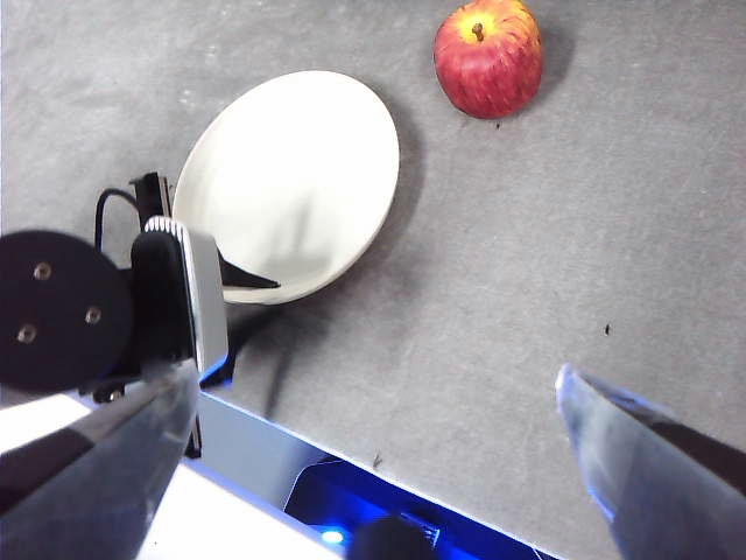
The apple is the target. How far do I shift sideways and vertically to align (centimetres)? Reply in plain English.
That's 6.7 centimeters to the right and 8.2 centimeters up.
how far till the fingertips are even with the apple
Answer in centimetres. Reply in plain English.
Estimated 24.0 centimeters.
